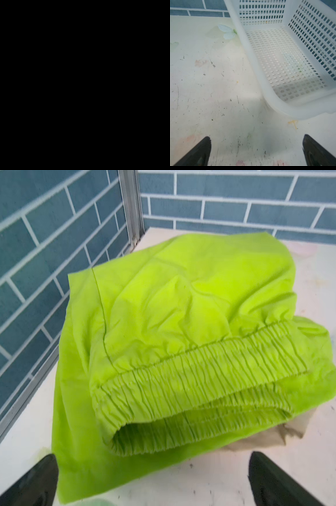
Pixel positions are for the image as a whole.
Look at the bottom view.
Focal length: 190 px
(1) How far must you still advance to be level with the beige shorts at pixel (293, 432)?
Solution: Something like 3.0 in.
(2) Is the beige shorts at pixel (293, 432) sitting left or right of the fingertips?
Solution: right
